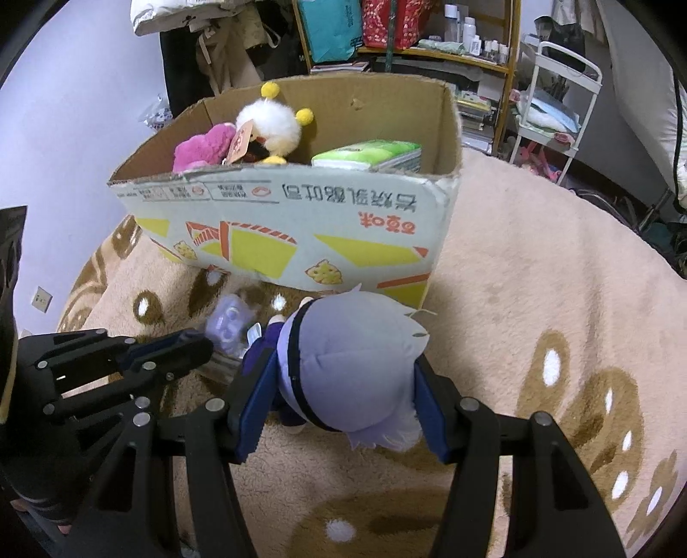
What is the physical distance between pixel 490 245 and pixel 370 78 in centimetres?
17.2

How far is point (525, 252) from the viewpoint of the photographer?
19.4 cm

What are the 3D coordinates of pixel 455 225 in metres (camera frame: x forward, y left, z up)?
(0.216, -0.100, 0.053)

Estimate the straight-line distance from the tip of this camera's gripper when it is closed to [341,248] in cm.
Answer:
5.5

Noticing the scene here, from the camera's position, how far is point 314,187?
0.333 feet

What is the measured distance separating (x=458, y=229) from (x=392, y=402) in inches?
6.81

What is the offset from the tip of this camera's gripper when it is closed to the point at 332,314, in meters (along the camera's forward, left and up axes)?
(-0.018, 0.005, 0.024)

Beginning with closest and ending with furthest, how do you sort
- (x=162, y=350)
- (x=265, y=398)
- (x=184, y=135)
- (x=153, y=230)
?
1. (x=265, y=398)
2. (x=162, y=350)
3. (x=153, y=230)
4. (x=184, y=135)

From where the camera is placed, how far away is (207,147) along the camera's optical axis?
18.7cm

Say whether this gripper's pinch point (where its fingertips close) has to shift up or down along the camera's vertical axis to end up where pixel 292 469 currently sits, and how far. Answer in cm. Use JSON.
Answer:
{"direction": "down", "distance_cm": 8.7}

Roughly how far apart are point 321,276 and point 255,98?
188 mm

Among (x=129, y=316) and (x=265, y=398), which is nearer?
(x=265, y=398)

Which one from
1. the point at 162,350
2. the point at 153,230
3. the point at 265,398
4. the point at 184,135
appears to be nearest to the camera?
the point at 265,398

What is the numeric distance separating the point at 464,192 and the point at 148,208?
0.279 m

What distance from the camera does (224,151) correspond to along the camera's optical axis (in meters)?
0.202

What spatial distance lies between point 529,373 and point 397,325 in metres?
0.129

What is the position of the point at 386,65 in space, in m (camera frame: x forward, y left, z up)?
(0.558, -0.128, 0.631)

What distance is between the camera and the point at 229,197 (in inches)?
4.69

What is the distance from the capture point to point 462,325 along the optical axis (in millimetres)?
174

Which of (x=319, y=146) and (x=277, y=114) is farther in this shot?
(x=319, y=146)

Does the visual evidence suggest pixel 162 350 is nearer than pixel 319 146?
Yes

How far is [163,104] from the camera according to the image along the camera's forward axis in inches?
27.05

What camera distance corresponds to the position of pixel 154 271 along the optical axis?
0.232 meters

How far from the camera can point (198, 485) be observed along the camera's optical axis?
0.042m

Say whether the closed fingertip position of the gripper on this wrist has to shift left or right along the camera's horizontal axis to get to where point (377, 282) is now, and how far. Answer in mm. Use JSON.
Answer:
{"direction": "right", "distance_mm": 20}

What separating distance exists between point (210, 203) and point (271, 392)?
0.103 m

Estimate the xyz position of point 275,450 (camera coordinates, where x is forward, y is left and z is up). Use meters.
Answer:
(0.150, 0.046, -0.112)
